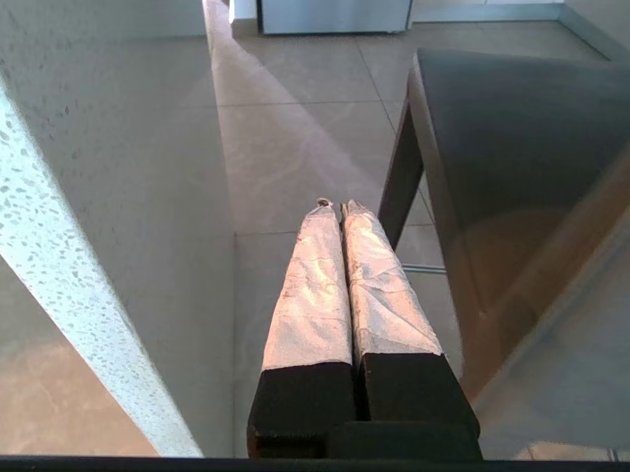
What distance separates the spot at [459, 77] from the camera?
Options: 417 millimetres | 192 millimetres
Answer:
417 millimetres
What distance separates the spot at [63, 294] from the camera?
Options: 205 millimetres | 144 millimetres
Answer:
205 millimetres
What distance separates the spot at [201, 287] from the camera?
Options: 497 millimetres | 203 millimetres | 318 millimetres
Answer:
497 millimetres
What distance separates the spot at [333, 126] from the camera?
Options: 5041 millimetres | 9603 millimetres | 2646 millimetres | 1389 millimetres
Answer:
1389 millimetres
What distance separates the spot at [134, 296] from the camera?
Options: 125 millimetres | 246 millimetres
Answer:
246 millimetres
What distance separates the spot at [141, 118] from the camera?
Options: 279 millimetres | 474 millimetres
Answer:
279 millimetres
